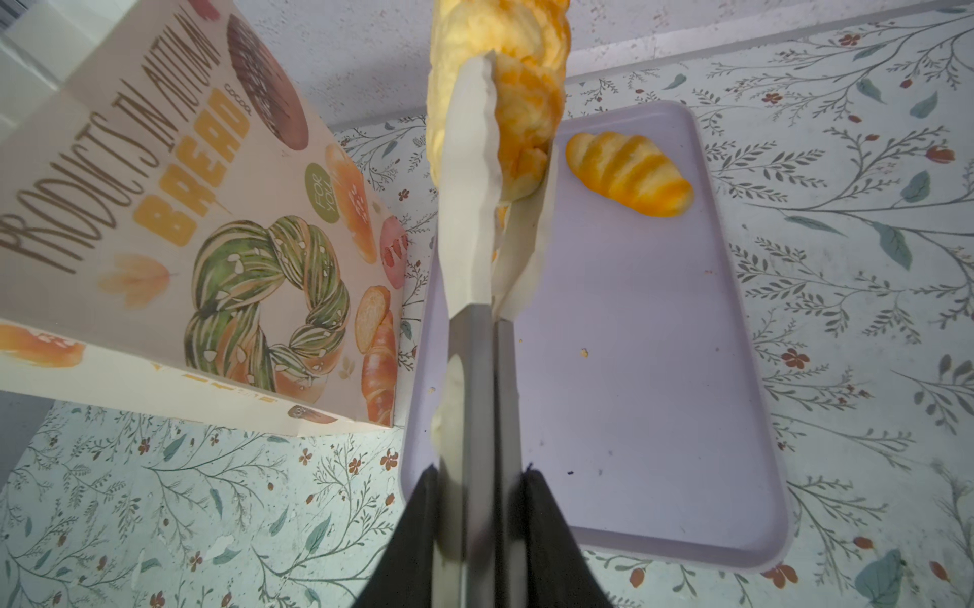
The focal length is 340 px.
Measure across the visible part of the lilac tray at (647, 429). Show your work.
Physical size ≈ 39.0 cm
Opposite edges: (570, 120), (674, 560)
Apparent size = √((674 − 570)² + (560 − 120)²) = 452 px
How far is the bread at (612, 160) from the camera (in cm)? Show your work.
Physical size ≈ 12.6 cm
Opposite edges: (569, 141), (692, 197)
Apparent size = √((692 − 569)² + (197 − 141)²) = 135 px
Depth = focal length × physical size ÷ apparent size = 340 × 12.6 ÷ 135 = 31.7 cm
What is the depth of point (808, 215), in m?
0.28
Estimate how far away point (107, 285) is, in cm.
13.1
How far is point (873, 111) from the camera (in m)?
0.30
